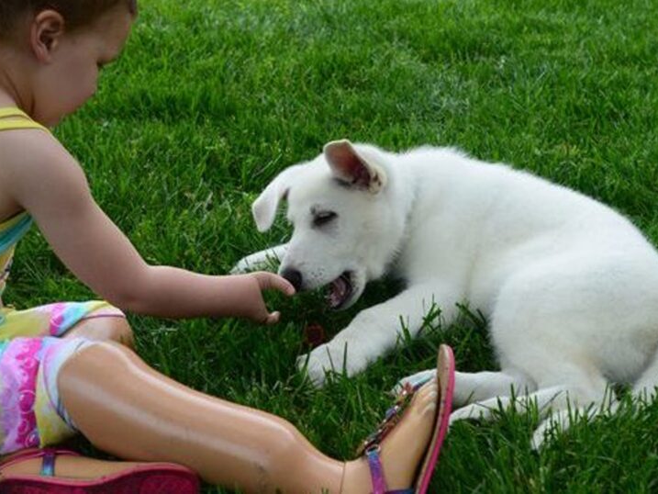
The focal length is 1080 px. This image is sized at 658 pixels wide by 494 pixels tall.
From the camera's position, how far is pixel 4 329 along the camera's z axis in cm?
276

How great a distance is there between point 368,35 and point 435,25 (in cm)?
52

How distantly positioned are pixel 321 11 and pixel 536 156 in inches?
103

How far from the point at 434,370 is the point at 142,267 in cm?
86

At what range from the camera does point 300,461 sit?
7.86ft

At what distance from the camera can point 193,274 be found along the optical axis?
2.81 metres

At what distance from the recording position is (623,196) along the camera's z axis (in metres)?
4.30

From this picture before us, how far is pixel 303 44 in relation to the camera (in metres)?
6.10

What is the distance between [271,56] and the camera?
5797 mm

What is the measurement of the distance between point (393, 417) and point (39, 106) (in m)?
1.14

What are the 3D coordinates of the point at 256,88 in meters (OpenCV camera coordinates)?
(-0.36, -0.78, 5.36)

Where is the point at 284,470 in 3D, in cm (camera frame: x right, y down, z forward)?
(-10, 49, 238)

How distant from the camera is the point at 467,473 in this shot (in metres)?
2.51

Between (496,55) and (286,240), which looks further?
(496,55)

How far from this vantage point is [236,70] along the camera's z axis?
5.60 metres

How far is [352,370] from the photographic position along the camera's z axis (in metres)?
3.07

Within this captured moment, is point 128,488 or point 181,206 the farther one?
point 181,206

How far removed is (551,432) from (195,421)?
86 centimetres

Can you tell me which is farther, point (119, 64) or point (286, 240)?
point (119, 64)

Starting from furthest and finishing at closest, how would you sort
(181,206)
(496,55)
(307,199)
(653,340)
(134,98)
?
(496,55) → (134,98) → (181,206) → (307,199) → (653,340)

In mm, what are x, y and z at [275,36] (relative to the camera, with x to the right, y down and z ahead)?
(-306, -1212, 6223)

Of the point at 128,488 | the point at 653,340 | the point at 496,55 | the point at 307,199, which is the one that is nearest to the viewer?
the point at 128,488

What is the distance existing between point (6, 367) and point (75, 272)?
28 cm
